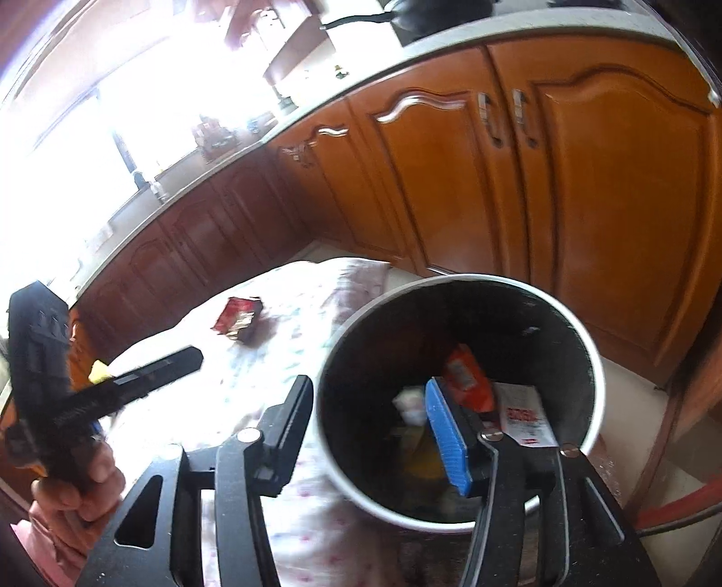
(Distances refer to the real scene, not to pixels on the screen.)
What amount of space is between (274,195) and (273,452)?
1.60m

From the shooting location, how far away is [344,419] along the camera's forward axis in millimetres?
194

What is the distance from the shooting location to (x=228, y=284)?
1.47 m

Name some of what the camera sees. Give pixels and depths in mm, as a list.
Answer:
- white printed paper (523, 415): 202 mm
- white-rimmed black trash bin (586, 342): 142 mm
- orange wrapper (467, 379): 231 mm

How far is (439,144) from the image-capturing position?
1.715ft

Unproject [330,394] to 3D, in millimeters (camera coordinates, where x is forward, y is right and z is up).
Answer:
(193, -26, -61)

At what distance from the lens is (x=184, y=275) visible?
1.29 meters

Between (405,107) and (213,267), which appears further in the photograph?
(213,267)

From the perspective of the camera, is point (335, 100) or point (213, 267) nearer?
point (335, 100)

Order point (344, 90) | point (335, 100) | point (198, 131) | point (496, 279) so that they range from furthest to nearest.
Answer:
point (198, 131) → point (335, 100) → point (344, 90) → point (496, 279)

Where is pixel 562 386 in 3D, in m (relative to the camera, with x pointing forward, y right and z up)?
(0.174, 0.156, -0.061)

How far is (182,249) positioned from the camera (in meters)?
1.24

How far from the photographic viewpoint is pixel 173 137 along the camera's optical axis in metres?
1.33

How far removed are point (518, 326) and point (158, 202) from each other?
81.19 inches

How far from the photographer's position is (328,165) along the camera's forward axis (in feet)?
3.12

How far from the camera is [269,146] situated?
1218mm

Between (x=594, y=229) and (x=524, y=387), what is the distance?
37.0 cm

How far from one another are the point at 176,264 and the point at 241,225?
43.1 centimetres
